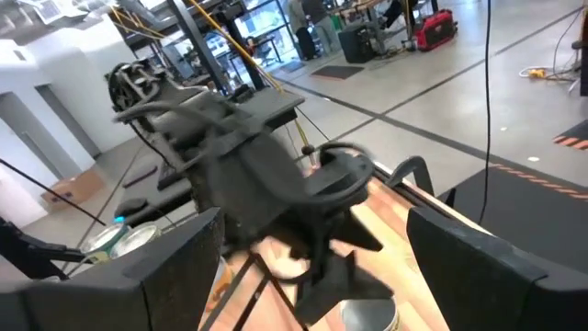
- Depth reading at the spot at pixel (173, 49) in centimeters? Answer in a sentence.
- The spot at pixel (173, 49) sits about 396 cm away.
- Report the depth value at the spot at pixel (330, 119). In centimeters, please. Answer in a sentence.
- That's 351 cm.
- Tell me the distance from the camera to the spot at pixel (39, 118). In centimeters, please. Answer in a sentence.
- The spot at pixel (39, 118) sits about 491 cm away.
- Distance from camera: which is greater, the spot at pixel (536, 79) or the spot at pixel (551, 212)? Answer in a sentence.
- The more distant is the spot at pixel (536, 79).
- What distance is there between the spot at pixel (173, 49) and the spot at pixel (104, 196) in centimeters? Tell me briefly.
- Somewhere around 236 cm.
